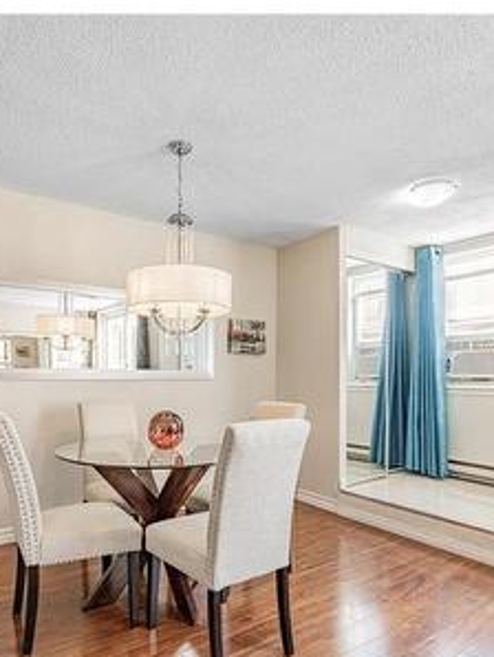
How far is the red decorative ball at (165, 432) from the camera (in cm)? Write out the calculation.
Endpoints: (165, 409), (165, 450)
Actual span ≈ 20.3 cm
Span in the image = 450 - 409 = 41 px
Focal length ≈ 460 px
Depth = focal length · actual span / span in the image = 460 · 20.3 / 41 = 227.8 cm
